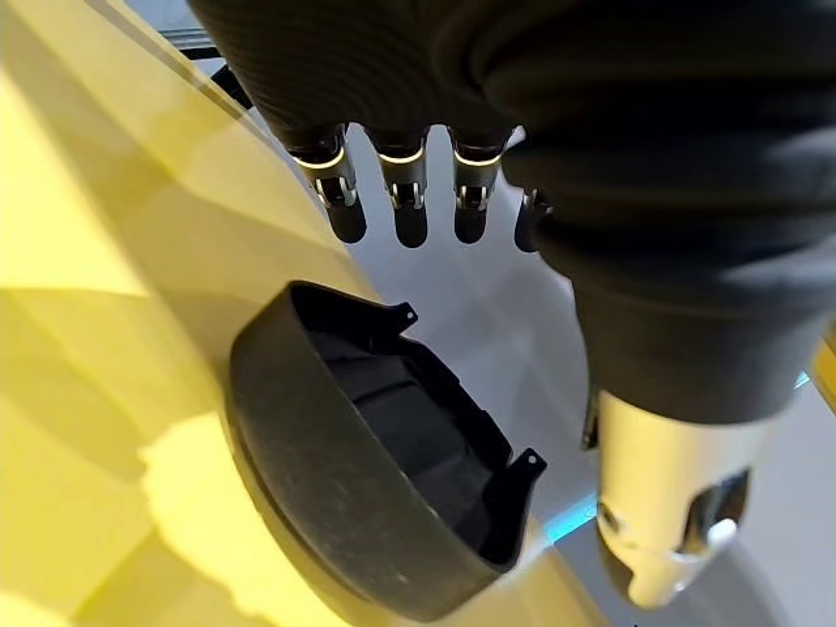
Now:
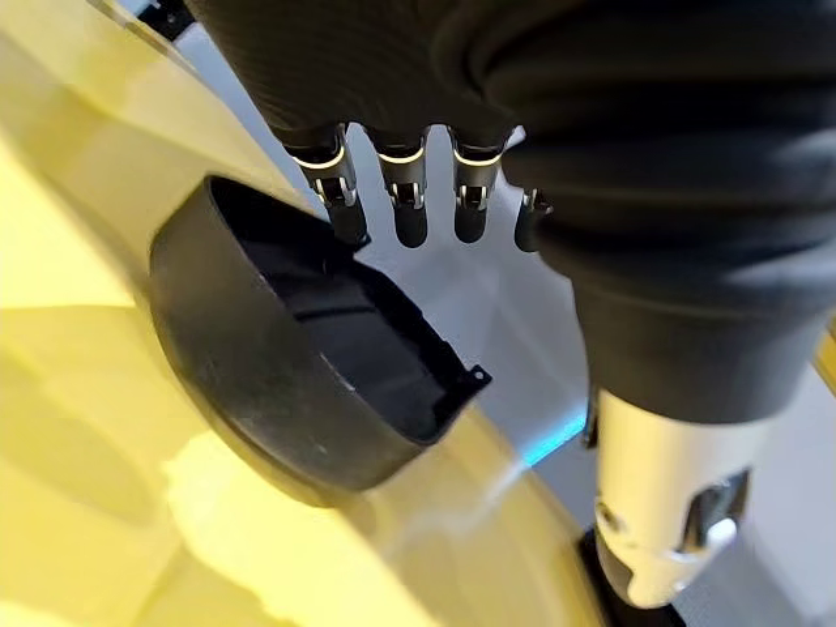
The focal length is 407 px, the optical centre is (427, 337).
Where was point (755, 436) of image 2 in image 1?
on the gripper
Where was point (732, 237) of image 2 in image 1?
on the gripper
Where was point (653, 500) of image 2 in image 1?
on the gripper
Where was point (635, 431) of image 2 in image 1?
on the gripper
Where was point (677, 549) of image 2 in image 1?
on the gripper
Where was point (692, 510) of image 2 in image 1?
on the gripper
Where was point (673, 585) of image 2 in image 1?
on the gripper
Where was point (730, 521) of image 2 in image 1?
on the gripper
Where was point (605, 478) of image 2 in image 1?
on the gripper
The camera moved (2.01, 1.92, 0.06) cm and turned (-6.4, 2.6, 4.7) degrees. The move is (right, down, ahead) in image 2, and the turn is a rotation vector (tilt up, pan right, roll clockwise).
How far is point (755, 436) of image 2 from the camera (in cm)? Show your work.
In image 1: it moves with the camera, so can't triangulate
Estimated depth ≈ 6.1 cm
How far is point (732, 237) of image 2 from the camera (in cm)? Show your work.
In image 1: it moves with the camera, so can't triangulate
Estimated depth ≈ 4.8 cm
